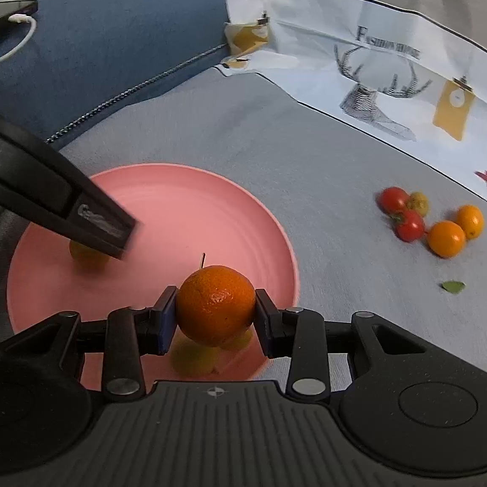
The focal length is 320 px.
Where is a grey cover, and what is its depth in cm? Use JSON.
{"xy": [319, 173], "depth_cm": 32.0}
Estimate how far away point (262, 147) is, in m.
0.339
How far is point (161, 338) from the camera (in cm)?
9.4
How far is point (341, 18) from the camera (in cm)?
44.0
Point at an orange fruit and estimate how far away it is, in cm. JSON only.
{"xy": [216, 299], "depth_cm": 12.1}
